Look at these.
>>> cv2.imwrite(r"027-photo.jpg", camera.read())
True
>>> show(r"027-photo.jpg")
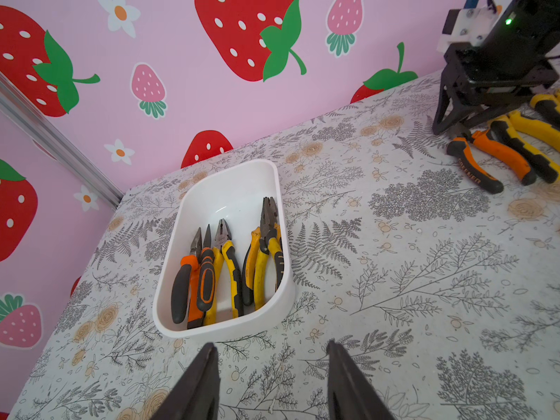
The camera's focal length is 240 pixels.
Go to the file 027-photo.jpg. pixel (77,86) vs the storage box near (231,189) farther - Pixel (77,86)
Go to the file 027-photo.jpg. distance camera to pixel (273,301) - 21.6 cm
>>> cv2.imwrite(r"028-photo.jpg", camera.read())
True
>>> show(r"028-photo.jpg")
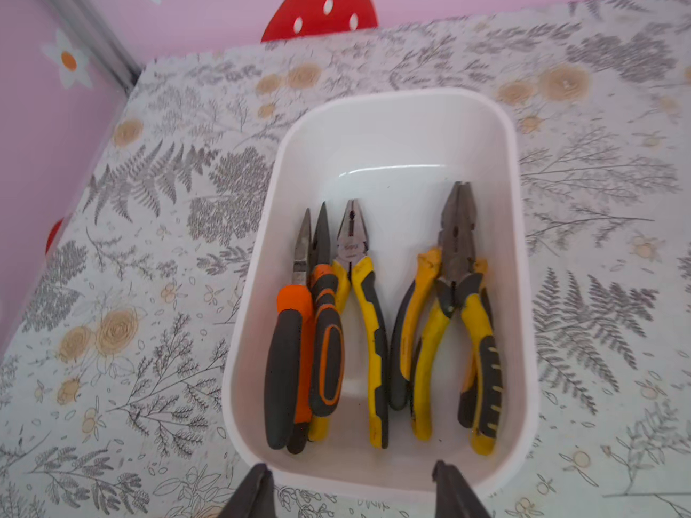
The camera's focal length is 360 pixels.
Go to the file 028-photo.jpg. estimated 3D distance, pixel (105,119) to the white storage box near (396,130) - 40.9 cm
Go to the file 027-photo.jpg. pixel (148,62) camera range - 46.4 cm
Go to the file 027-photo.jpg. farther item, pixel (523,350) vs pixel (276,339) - Pixel (276,339)
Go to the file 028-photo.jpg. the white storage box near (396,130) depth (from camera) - 28.2 cm
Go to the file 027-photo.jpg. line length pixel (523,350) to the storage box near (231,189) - 37.4 cm
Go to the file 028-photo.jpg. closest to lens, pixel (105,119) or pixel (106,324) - Pixel (106,324)
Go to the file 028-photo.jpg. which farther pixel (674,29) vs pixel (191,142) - Pixel (191,142)
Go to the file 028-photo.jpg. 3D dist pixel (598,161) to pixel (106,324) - 43.1 cm
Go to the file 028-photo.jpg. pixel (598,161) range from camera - 27.1 cm
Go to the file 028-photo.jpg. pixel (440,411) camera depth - 22.2 cm
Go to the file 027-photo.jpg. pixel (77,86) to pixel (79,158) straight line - 15.0 cm
